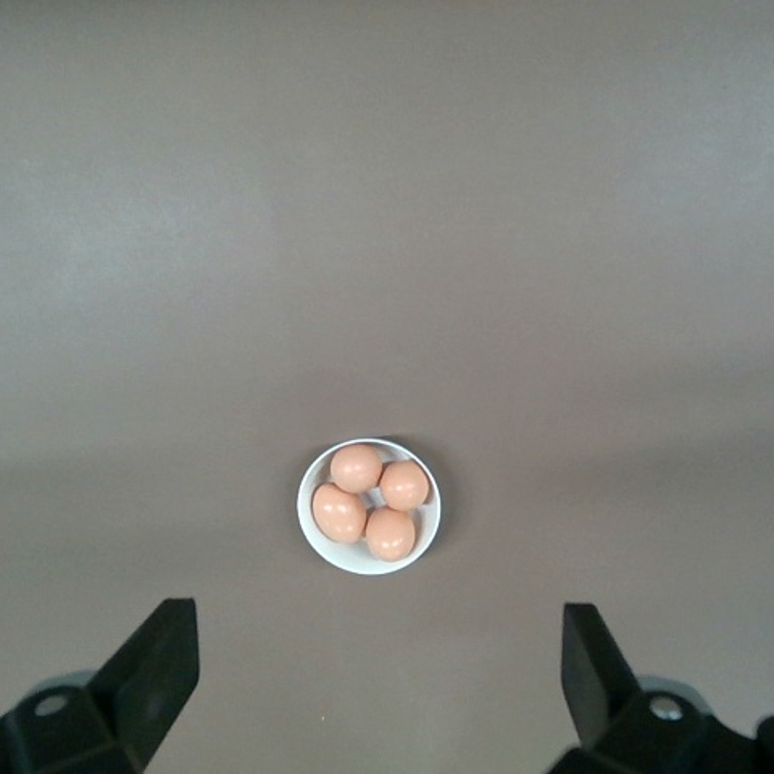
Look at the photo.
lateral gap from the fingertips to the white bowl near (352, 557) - left 5 cm
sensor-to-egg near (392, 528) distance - 51 cm
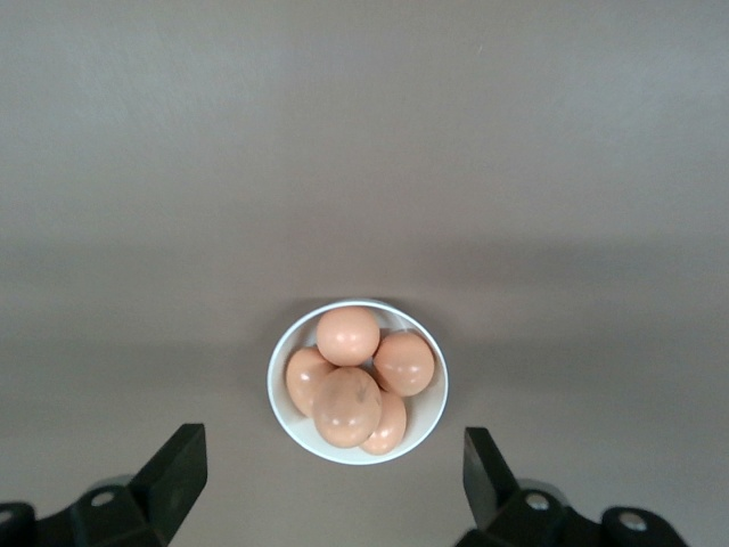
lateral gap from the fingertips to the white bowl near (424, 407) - right 5 cm
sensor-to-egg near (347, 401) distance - 25 cm
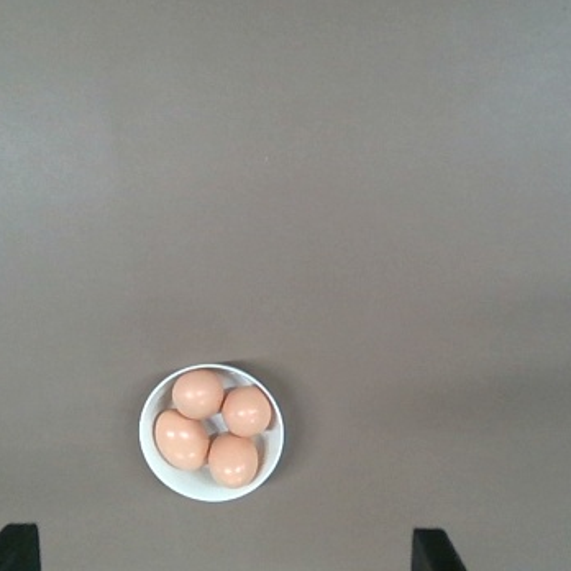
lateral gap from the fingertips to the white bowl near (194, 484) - left 5 cm
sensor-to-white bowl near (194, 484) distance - 54 cm
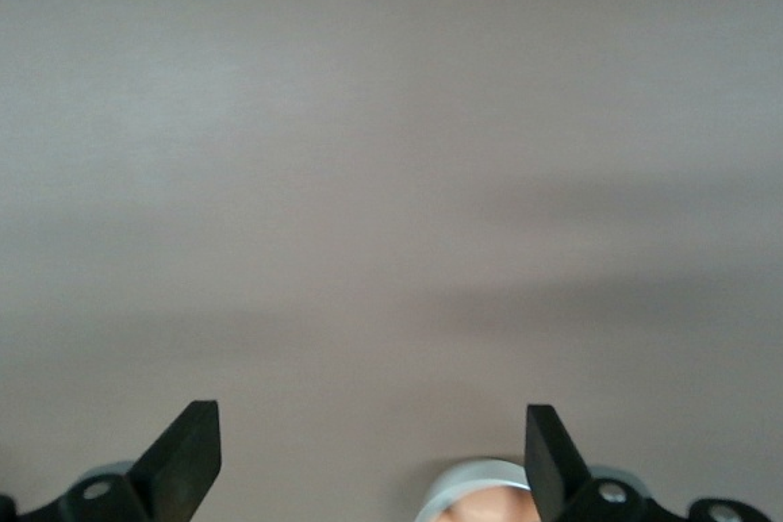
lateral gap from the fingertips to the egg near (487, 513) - right 7 cm
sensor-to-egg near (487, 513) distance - 36 cm
